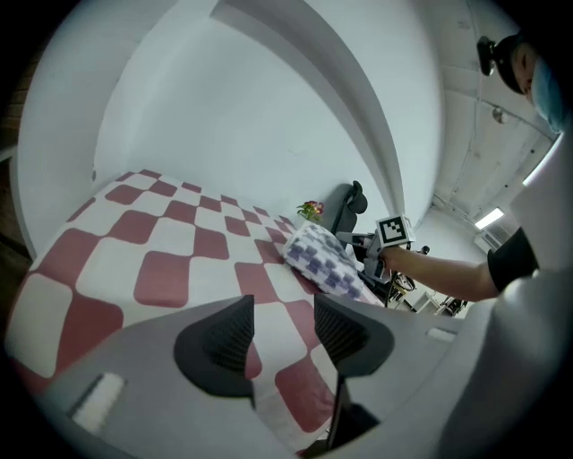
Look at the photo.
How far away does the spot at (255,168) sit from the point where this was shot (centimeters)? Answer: approx. 52.9 cm
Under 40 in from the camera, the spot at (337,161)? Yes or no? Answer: yes
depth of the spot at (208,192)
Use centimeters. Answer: approx. 41.5 cm
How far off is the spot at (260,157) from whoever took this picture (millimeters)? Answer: approx. 510 mm
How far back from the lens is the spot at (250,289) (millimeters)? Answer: approx. 199 mm
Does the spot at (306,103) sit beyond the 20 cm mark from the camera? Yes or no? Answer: yes
